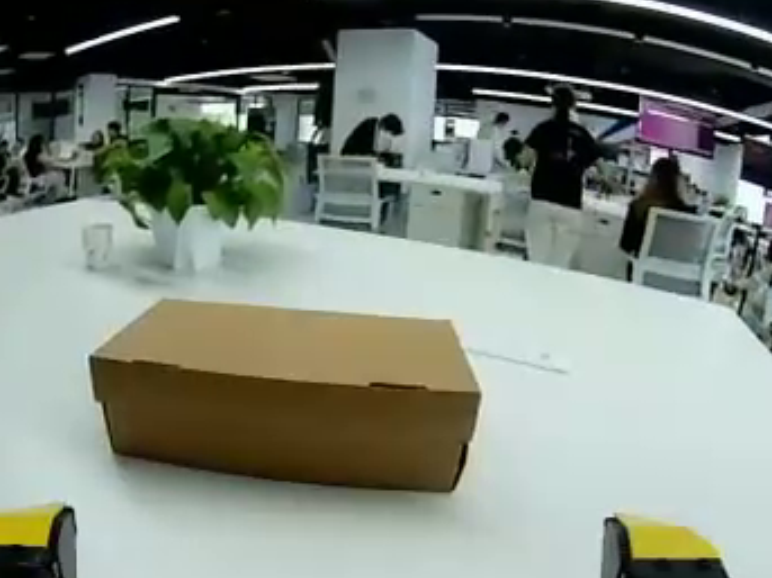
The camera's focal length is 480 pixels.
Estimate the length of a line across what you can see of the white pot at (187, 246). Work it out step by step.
Real size ≈ 14.1 cm
Edges: (155, 247), (224, 234)
Apparent size = √((224 − 155)² + (247 − 234)²) = 70 px
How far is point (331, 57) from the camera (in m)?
5.560
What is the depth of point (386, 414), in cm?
32.9
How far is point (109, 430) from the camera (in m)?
0.359
